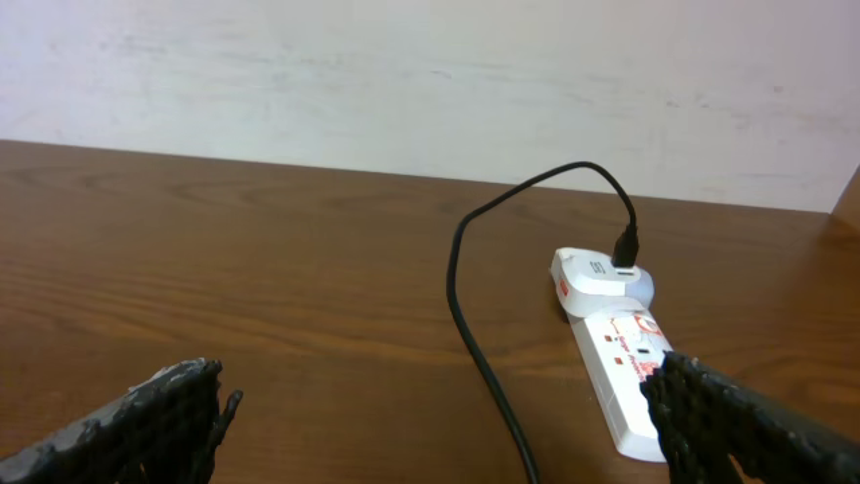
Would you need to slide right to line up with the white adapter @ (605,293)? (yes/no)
yes
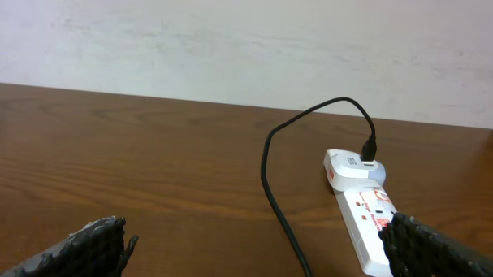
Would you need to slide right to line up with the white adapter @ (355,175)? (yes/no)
yes
